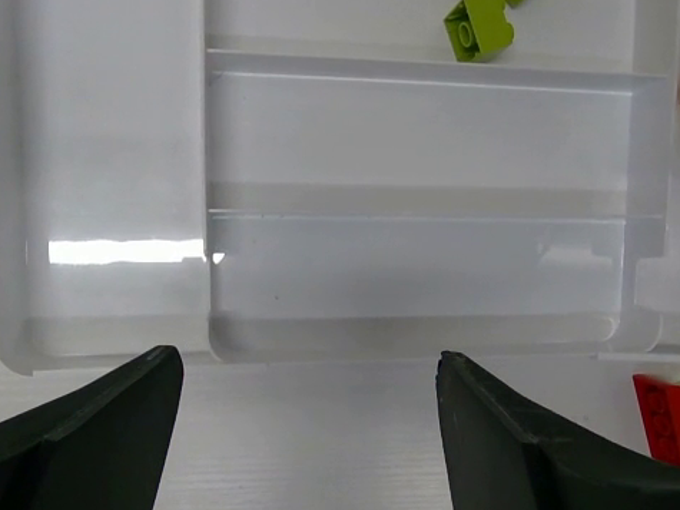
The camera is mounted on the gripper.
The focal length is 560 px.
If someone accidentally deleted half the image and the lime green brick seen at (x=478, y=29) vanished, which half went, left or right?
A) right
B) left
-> A
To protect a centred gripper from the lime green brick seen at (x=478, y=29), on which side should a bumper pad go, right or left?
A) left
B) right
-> B
